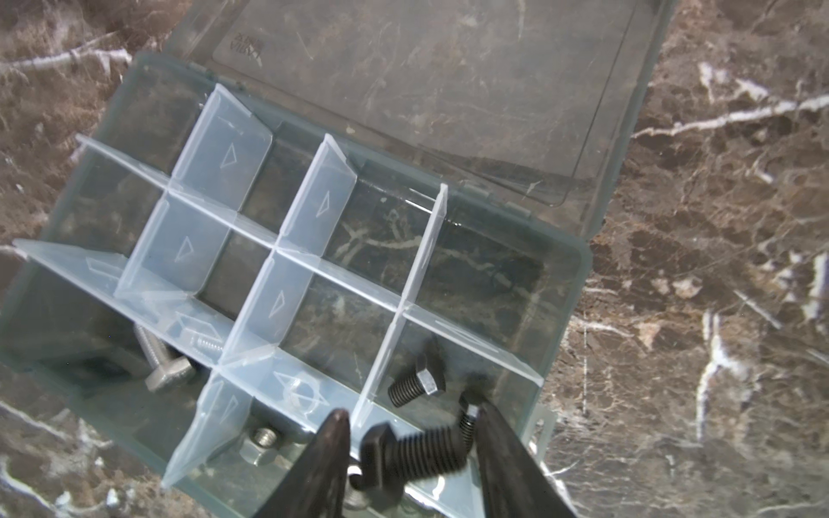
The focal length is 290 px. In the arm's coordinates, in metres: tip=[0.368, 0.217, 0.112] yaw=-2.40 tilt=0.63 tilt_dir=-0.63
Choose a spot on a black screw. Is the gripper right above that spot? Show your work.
Black screw: at (424, 382)
Going straight down, the gripper lands at: (429, 370)
Error right in the picture ≈ -0.003 m
Error up in the picture ≈ -0.005 m
Picture right, in the arm's axes = (cos(yaw), sin(yaw)) = (cos(-2.40), sin(-2.40)) = (-0.737, -0.675)
Picture up, in the arm's axes = (-sin(yaw), cos(yaw)) = (0.675, -0.737)
Move = error right * picture right + error up * picture up = -0.003 * (-0.737, -0.675) + (-0.005) * (0.675, -0.737) = (-0.001, 0.006) m
Goal = tip + move = (0.368, 0.217) + (-0.001, 0.006) = (0.367, 0.223) m
Distance to move = sqrt((-0.001)^2 + 0.006^2) = 0.006 m
Lined up (within 0.02 m)? 0.006 < 0.02, so yes
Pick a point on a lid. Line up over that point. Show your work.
Lid: at (499, 90)
Going straight down, the gripper lands at: (429, 370)
Error right in the picture ≈ 0.050 m
Error up in the picture ≈ 0.177 m
Picture right, in the arm's axes = (cos(yaw), sin(yaw)) = (cos(-2.40), sin(-2.40)) = (-0.737, -0.675)
Picture up, in the arm's axes = (-sin(yaw), cos(yaw)) = (0.675, -0.737)
Move = error right * picture right + error up * picture up = 0.050 * (-0.737, -0.675) + 0.177 * (0.675, -0.737) = (0.083, -0.164) m
Goal = tip + move = (0.368, 0.217) + (0.083, -0.164) = (0.451, 0.053) m
Distance to move = sqrt(0.083^2 + (-0.164)^2) = 0.184 m
Lined up before the move (within 0.02 m)? 0.184 >= 0.02, so no
